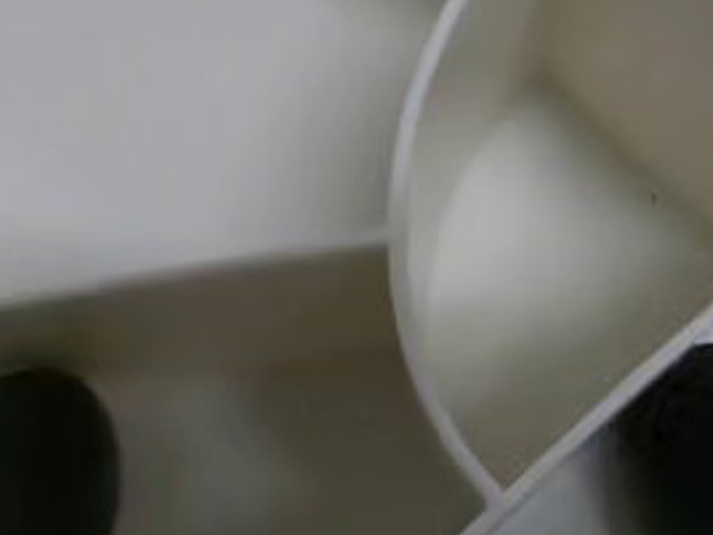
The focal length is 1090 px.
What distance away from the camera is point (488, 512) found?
9.1 centimetres

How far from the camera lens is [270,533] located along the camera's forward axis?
98mm

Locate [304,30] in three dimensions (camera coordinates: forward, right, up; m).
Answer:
(0.127, -0.006, 0.027)

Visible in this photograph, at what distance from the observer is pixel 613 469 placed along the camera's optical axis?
0.10 m

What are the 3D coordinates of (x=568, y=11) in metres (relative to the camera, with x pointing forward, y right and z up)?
(0.111, 0.020, 0.025)

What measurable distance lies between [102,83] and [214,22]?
0.01 meters

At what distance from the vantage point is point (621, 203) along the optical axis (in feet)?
0.37

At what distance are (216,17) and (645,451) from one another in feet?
0.23

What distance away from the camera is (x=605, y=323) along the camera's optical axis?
0.11 meters

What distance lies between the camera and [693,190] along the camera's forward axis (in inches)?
4.38

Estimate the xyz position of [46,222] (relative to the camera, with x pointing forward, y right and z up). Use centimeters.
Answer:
(11.2, -3.2, 0.5)

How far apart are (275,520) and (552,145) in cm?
4.8

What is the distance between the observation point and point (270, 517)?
9.9 centimetres

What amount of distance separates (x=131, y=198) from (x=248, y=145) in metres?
0.01

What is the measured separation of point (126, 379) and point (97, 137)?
0.03 m

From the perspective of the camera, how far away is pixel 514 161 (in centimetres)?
11.5

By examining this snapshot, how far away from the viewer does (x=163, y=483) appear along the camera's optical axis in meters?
0.10
